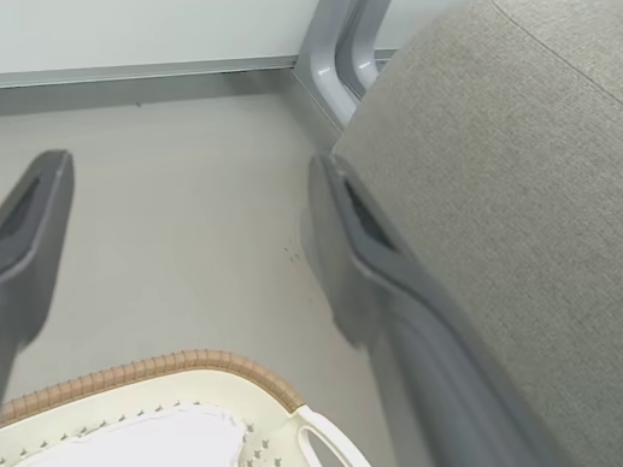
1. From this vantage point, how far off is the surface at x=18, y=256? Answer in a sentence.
The surface at x=18, y=256 has a depth from the camera of 7.4 centimeters.
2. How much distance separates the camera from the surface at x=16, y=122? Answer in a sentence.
In camera coordinates, the surface at x=16, y=122 has a depth of 62.2 centimeters.
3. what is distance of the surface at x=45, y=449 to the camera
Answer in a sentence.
In camera coordinates, the surface at x=45, y=449 has a depth of 35.1 centimeters.
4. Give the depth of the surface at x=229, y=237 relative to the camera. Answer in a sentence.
In camera coordinates, the surface at x=229, y=237 has a depth of 63.7 centimeters.
